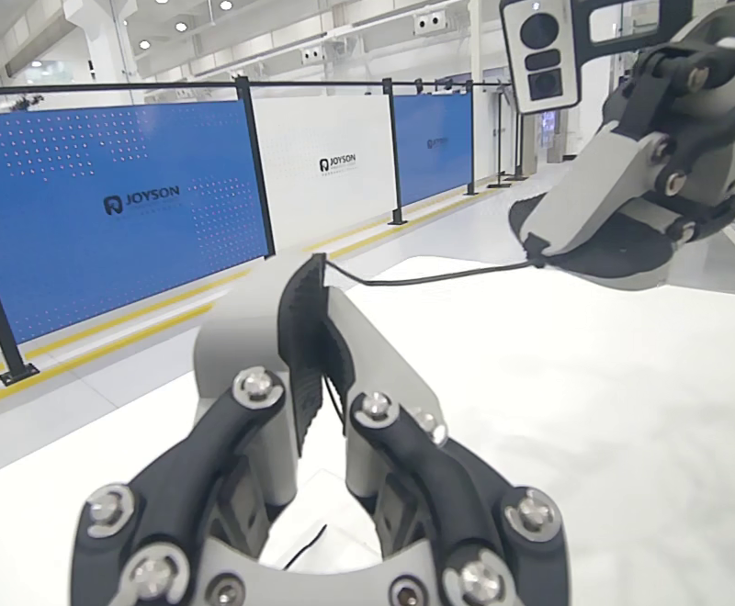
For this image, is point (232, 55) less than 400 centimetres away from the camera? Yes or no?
no

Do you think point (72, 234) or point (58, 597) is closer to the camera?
point (58, 597)

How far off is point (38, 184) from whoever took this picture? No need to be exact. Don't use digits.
one hundred sixty-four centimetres

